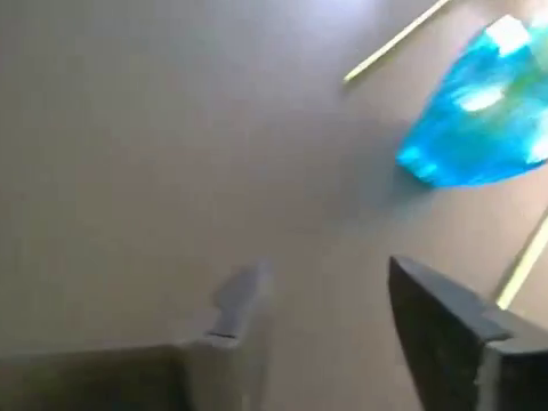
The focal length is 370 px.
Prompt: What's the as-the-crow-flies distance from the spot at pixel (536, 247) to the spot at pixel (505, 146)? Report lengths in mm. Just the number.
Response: 120

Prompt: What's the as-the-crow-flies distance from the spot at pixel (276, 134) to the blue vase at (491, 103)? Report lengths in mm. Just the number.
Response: 135

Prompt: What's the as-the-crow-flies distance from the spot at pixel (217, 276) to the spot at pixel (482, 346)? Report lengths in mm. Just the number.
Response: 192

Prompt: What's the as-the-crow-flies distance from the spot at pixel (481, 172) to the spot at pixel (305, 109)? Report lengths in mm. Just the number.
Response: 126

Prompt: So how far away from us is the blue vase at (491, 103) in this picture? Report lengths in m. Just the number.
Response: 0.185

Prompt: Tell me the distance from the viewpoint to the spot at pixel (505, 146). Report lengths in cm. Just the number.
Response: 18.9

